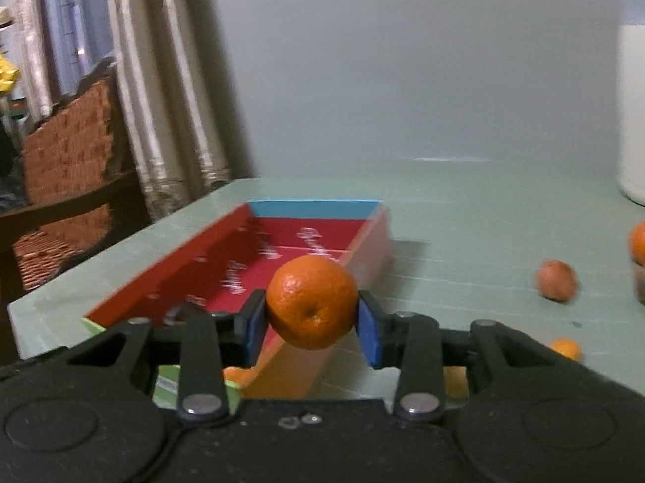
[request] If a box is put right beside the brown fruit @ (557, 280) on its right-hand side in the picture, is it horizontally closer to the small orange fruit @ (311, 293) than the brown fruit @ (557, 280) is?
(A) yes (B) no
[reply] B
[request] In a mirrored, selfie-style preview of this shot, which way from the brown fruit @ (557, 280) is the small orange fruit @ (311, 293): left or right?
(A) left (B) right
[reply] B
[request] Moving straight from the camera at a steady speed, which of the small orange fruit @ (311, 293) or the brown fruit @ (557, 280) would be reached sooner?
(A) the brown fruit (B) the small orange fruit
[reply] B
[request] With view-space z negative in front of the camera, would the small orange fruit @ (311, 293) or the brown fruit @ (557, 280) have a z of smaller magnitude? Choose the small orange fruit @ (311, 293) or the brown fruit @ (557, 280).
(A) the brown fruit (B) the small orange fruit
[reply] B
